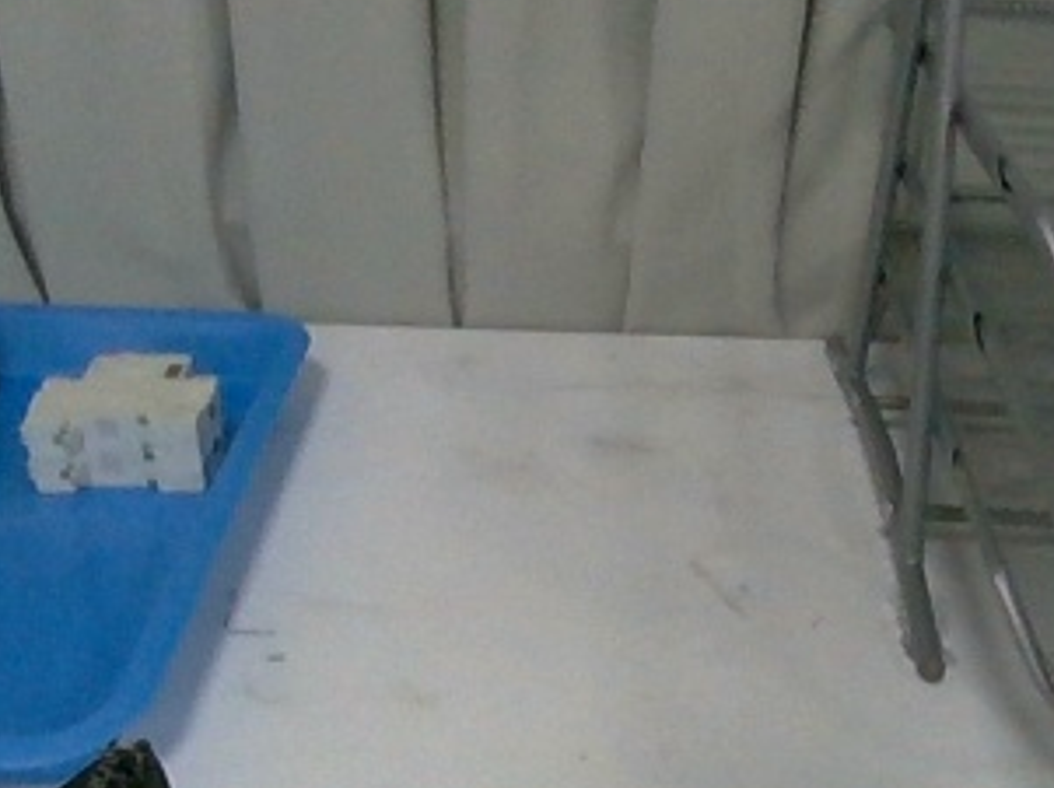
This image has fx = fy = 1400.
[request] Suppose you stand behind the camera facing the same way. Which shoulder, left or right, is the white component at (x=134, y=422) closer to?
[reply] left
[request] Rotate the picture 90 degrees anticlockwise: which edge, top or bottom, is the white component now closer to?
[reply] bottom
